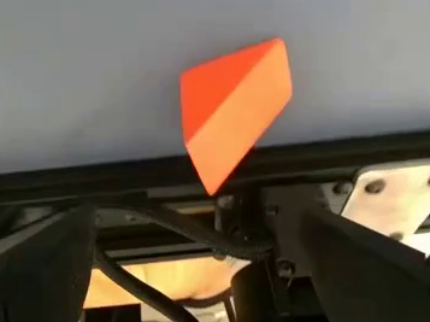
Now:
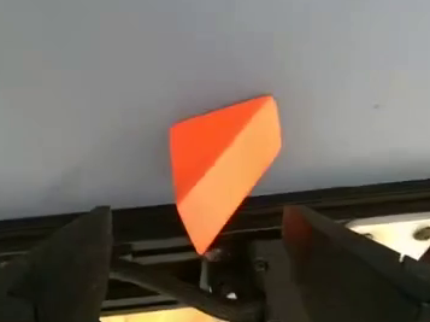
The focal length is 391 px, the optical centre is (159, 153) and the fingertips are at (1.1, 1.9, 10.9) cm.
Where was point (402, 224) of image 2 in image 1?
[416, 170]
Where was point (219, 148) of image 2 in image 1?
[226, 91]
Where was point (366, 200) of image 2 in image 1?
[378, 149]
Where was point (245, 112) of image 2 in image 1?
[253, 56]
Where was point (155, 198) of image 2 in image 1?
[169, 147]
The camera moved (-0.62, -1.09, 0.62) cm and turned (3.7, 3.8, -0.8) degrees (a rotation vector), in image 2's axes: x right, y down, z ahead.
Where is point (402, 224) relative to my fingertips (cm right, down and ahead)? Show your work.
Match in image 1: (416, 170)
Lens distortion: small
Corrected for the turn = (416, 170) rotated by (-3.7, -3.8, 0.8) degrees = (381, 198)
Parallax in y = 198 - 224 = -26 px
Pixels from centre = 198 - 153 = 45 px
Depth = (focal length * move down - pixels from centre * move ahead) / parallax = (391 * (-1.09) - 45 * 0.62) / (-26) = (-426.19 - 27.9) / (-26) = -454.09 / (-26) = 17.5 cm
Right of the camera = (x - centre x) * depth / focal length = (402 - 159) * 17.5 / 391 = 10.9 cm
Down from the camera = (y - centre y) * depth / focal length = (224 - 153) * 17.5 / 391 = 3.2 cm
From the fingertips = (right, down, depth) - fingertips = (10.9, 3.2, 17.5) - (1.1, 1.9, 10.9) = (9.8, 1.3, 6.6) cm
Between the fingers? no
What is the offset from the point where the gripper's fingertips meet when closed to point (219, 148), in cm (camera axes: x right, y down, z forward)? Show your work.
Match in image 1: (226, 91)
Lens distortion: small
Corrected for the turn = (226, 91) rotated by (-3.7, -3.8, 0.8) degrees = (200, 118)
Parallax in y = 118 - 148 = -30 px
Pixels from centre = 118 - 153 = -35 px
Depth = (focal length * move down - pixels from centre * move ahead) / parallax = (391 * (-1.09) - (-35) * 0.62) / (-30) = (-426.19 - (-21.7)) / (-30) = -404.49 / (-30) = 13.5 cm
Right of the camera = (x - centre x) * depth / focal length = (219 - 159) * 13.5 / 391 = 2.1 cm
Down from the camera = (y - centre y) * depth / focal length = (148 - 153) * 13.5 / 391 = -0.2 cm
From the fingertips = (right, down, depth) - fingertips = (2.1, -0.2, 13.5) - (1.1, 1.9, 10.9) = (1.0, -2.1, 2.6) cm
Between the fingers? no
